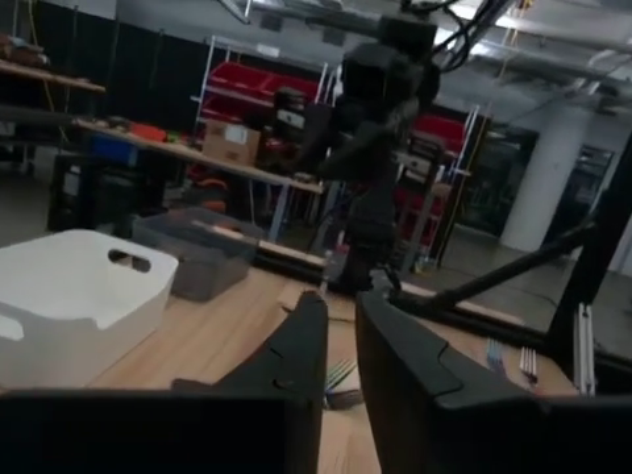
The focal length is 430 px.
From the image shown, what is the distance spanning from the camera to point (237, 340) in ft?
1.681

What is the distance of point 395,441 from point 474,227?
509.5cm

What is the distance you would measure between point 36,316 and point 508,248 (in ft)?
16.739

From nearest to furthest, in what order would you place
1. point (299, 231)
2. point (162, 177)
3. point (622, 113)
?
point (162, 177) → point (299, 231) → point (622, 113)

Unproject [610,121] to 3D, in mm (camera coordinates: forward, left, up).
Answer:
(4488, -3079, 1206)

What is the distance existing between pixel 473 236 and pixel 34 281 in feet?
16.326

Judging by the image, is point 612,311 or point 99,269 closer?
point 99,269

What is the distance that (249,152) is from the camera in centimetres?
285.0

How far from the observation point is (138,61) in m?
4.061

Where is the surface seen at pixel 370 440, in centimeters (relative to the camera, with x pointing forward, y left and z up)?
(40.0, -5.1, -19.2)

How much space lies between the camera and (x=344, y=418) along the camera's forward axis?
0.422 m

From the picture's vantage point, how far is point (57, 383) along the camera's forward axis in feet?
1.096

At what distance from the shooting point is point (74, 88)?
3.960m

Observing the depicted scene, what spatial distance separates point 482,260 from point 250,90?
2746 millimetres

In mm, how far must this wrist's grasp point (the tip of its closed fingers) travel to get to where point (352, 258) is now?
646

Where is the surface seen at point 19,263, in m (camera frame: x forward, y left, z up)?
(0.410, 0.292, -0.027)

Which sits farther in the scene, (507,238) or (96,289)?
(507,238)

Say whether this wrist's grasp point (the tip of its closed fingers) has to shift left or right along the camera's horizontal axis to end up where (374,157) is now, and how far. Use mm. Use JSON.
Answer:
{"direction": "right", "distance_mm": 47}

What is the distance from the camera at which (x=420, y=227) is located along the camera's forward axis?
130.84 inches

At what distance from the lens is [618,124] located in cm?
447.8

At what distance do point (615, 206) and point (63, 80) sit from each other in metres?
4.297

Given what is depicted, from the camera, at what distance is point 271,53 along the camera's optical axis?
171.63 inches

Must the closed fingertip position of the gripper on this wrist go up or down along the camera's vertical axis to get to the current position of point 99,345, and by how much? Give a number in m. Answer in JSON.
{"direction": "down", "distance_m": 0.073}

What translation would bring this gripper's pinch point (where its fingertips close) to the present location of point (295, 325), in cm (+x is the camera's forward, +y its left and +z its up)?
(-2.6, 1.2, 0.3)

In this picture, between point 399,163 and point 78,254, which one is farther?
point 78,254

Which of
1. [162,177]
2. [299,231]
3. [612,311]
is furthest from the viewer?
[612,311]

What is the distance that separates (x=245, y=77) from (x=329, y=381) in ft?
12.717
